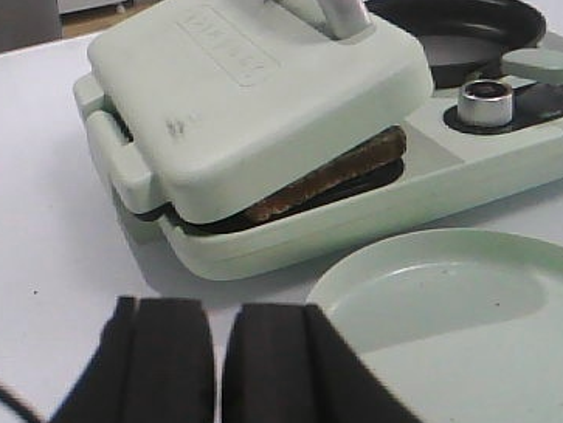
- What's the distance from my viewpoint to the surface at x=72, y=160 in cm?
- The depth is 62.6 centimetres.
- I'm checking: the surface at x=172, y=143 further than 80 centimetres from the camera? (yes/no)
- No
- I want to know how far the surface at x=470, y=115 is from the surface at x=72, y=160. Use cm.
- I'd say 32.6 centimetres.
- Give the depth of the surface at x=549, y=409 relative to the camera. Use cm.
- Depth: 37.1 centimetres.
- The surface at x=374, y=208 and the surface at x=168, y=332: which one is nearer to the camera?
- Looks like the surface at x=168, y=332.
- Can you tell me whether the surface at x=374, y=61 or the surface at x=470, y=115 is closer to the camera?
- the surface at x=374, y=61
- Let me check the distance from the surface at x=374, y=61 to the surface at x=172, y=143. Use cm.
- Straight line: 11.9 centimetres.
